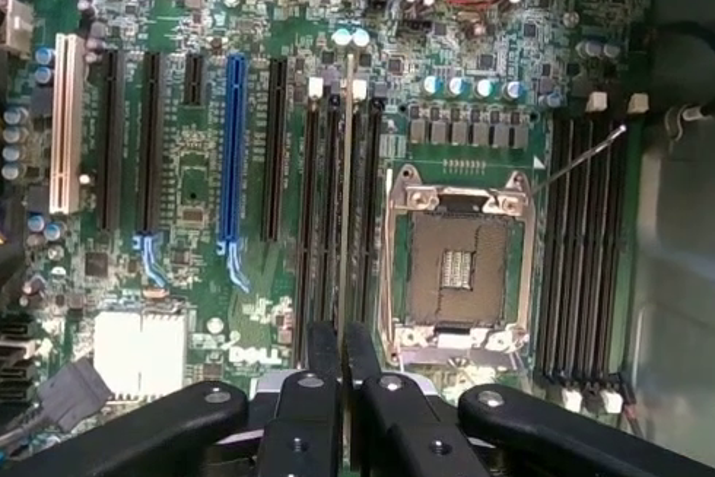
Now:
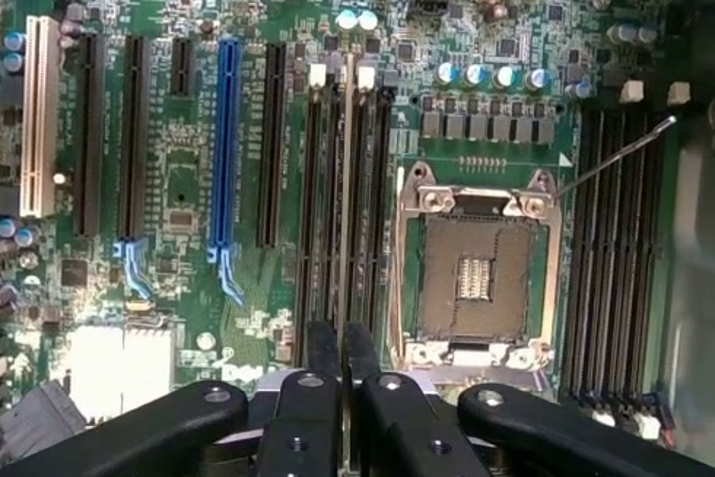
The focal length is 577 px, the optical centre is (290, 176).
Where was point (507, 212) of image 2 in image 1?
[486, 209]
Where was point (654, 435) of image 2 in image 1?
[617, 409]
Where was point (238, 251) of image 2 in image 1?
[244, 244]
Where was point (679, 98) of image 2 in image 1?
[638, 108]
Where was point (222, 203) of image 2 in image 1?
[230, 201]
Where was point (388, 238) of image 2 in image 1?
[379, 233]
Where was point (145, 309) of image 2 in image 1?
[160, 297]
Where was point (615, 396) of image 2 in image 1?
[583, 375]
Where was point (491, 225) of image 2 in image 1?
[471, 221]
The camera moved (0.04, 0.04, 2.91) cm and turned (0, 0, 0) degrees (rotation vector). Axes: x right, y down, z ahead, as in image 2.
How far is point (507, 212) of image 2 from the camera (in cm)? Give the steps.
Same point in image 1: (486, 209)
Lens distortion: small
With the camera's turn undone = (486, 209) rotated by (0, 0, 0) degrees = (486, 209)
Shift in x = 486 - 507 = -21 px
Pixels from centre = 486 - 290 = 196 px
Depth = (focal length · move right - pixels from centre · move ahead) / shift = (577 · 0.04 - 196 · 2.91) / (-21) = (23.08 - 570.36) / (-21) = -547.28 / (-21) = 26.1 cm
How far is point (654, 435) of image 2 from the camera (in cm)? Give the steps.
Same point in image 1: (617, 409)
Lens distortion: small
With the camera's turn undone = (617, 409) rotated by (0, 0, 0) degrees = (617, 409)
Shift in x = 617 - 654 = -37 px
Pixels from centre = 617 - 290 = 327 px
Depth = (focal length · move right - pixels from centre · move ahead) / shift = (577 · 0.04 - 327 · 2.91) / (-37) = (23.08 - 951.57) / (-37) = -928.49 / (-37) = 25.1 cm
